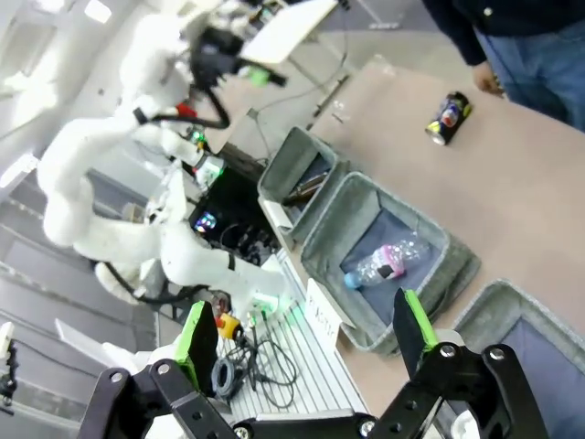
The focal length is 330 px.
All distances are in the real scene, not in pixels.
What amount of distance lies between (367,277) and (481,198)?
25.1cm

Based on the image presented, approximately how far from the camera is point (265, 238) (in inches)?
99.01

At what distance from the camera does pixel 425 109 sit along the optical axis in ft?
2.34

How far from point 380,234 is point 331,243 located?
0.11 metres

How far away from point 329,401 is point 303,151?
2.215ft

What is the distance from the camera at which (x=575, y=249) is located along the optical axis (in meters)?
0.35

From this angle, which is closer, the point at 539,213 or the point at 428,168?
the point at 539,213

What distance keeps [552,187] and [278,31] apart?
224.5 centimetres

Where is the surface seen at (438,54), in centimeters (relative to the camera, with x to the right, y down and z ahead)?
(104.3, -123.6, 201.3)

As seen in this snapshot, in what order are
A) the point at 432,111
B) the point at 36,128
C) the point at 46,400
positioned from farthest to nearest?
the point at 36,128 > the point at 46,400 > the point at 432,111

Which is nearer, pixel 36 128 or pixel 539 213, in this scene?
pixel 539 213

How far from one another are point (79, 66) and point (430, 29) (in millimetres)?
4821

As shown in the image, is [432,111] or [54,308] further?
[54,308]

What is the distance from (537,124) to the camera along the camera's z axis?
0.47m

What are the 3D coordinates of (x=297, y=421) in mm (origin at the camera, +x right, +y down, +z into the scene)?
(1, 51, 78)

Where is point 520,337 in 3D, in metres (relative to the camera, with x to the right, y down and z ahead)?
(0.315, 0.152, 0.368)

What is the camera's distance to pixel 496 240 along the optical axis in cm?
46.8

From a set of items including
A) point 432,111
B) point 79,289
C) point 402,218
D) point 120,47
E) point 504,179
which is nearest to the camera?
point 504,179

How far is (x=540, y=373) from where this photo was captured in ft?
1.06

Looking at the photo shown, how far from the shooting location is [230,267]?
37.53 inches

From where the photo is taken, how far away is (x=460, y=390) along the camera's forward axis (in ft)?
0.29

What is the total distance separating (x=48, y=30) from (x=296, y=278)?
12.503ft

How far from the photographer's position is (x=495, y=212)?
0.49 metres
